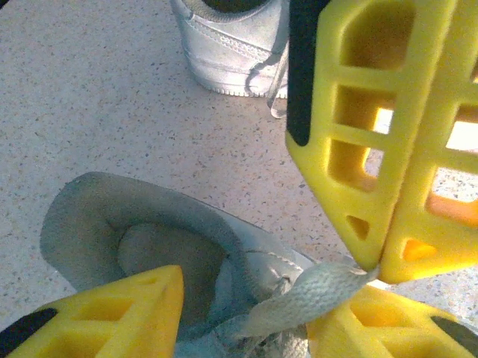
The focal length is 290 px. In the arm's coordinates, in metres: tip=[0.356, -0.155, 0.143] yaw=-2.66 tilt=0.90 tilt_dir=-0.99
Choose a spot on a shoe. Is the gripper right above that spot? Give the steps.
Shoe: pixel (234, 41)
Spot straight below the gripper: (250, 289)
Gap right in the picture ≈ -0.013 m
Gap up in the picture ≈ 0.175 m
Picture right, in the arm's axes = (cos(yaw), sin(yaw)) = (cos(-2.66), sin(-2.66)) = (-0.886, -0.463)
Picture up, in the arm's axes = (-sin(yaw), cos(yaw)) = (0.463, -0.886)
Move = gap right * picture right + gap up * picture up = -0.013 * (-0.886, -0.463) + 0.175 * (0.463, -0.886) = (0.093, -0.149) m
Goal = tip + move = (0.356, -0.155) + (0.093, -0.149) = (0.449, -0.304) m
Length of the move = sqrt(0.093^2 + (-0.149)^2) = 0.176 m
Lined up (within 0.02 m)? 0.176 >= 0.02, so no
